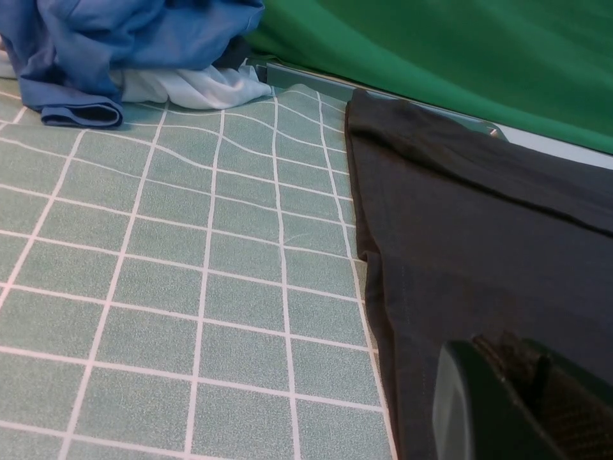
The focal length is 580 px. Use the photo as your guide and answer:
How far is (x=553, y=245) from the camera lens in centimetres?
48.9

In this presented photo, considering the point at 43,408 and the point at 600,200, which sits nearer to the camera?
the point at 43,408

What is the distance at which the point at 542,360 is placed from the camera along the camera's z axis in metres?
0.107

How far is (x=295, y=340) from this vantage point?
31.4cm

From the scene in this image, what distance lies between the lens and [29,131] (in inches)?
15.50

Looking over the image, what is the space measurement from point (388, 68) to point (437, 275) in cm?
31.8

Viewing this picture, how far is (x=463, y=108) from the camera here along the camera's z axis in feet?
2.255

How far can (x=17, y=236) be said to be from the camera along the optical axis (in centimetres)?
31.1

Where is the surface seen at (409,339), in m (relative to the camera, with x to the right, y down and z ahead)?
(0.060, 0.064, 0.342)

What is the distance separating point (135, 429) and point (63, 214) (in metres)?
0.153

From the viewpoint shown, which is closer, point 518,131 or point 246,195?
point 246,195

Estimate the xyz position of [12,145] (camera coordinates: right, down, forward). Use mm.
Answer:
(-196, -57, 376)

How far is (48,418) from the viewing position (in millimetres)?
233

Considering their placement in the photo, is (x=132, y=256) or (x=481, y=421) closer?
(x=481, y=421)

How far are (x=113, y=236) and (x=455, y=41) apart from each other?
46.2cm

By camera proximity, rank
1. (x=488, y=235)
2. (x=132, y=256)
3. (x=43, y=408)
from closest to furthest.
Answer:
(x=43, y=408) → (x=132, y=256) → (x=488, y=235)

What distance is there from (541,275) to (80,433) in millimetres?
345

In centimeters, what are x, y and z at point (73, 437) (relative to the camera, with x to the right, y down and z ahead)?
(-9.5, 8.5, 23.0)

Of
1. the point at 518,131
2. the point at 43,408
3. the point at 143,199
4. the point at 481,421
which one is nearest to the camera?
the point at 481,421

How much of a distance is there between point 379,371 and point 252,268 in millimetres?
97

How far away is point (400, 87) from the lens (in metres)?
0.658

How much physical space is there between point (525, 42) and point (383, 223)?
0.344 m

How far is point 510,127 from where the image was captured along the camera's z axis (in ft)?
2.331
